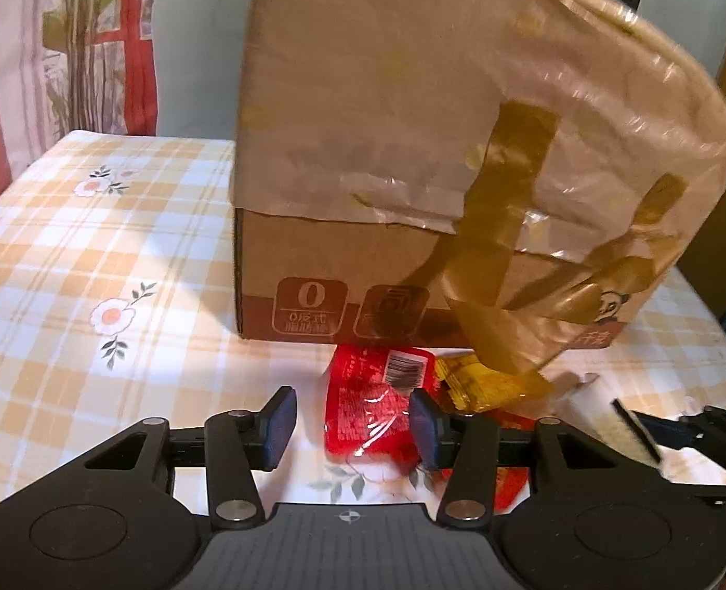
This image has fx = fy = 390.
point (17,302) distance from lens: 7.1 inches
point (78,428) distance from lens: 5.7 inches
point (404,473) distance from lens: 6.9 inches
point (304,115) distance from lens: 4.9 inches
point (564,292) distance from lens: 7.8 inches
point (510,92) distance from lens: 4.9 inches
